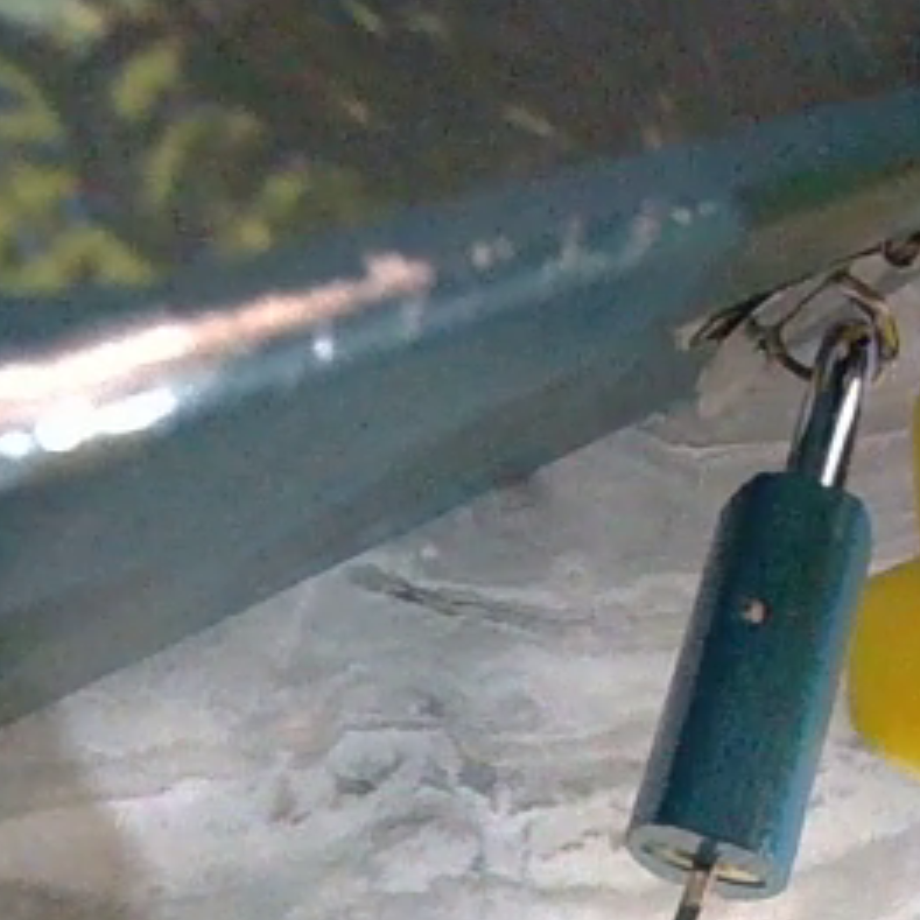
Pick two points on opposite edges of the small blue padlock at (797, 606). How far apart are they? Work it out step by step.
Actual size ≈ 1.1 cm
Endpoints: (704, 581), (852, 622)
Size in pixels = √((852 − 704)² + (622 − 581)²) = 154 px
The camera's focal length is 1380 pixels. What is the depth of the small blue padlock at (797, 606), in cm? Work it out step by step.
Depth = focal length × actual size ÷ size in pixels = 1380 × 1.1 ÷ 154 = 9.9 cm
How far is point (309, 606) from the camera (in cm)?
11.8
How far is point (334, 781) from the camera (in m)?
0.113
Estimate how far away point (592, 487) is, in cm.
14.4
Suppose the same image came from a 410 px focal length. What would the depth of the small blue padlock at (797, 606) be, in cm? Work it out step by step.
Depth = focal length × actual size ÷ size in pixels = 410 × 1.1 ÷ 154 = 2.9 cm
